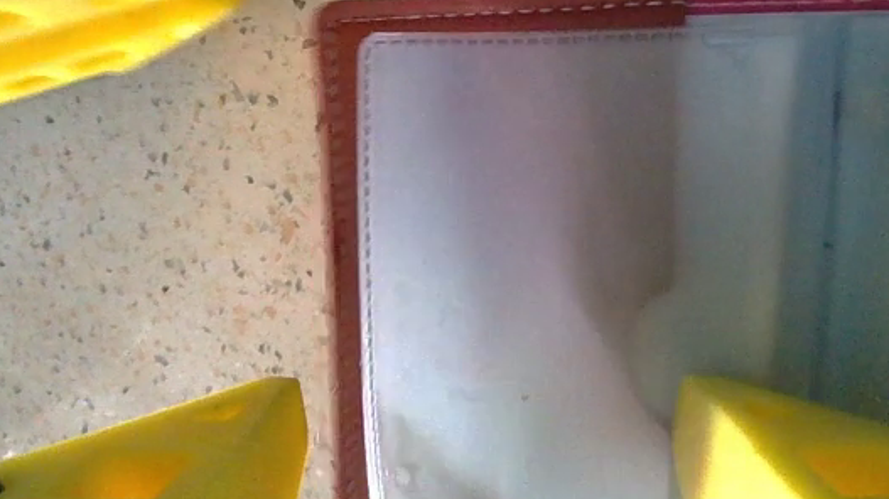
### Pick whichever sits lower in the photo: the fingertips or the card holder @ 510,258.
In the photo, the fingertips appear lower than the card holder @ 510,258.

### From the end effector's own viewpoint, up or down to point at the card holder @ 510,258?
Up, as the camera sees it.

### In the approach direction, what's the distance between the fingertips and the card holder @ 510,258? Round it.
I'd say 0.02m.

